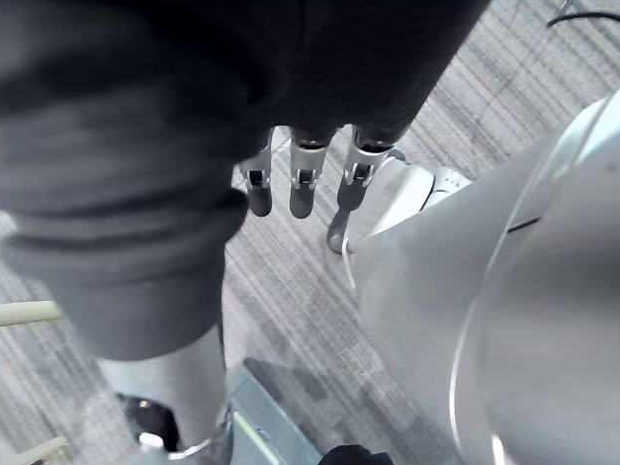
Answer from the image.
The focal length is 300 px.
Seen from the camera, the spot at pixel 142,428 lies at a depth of 0.068 metres.
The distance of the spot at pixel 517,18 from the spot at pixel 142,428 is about 0.758 metres.
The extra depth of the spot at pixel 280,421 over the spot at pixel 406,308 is 0.332 metres.
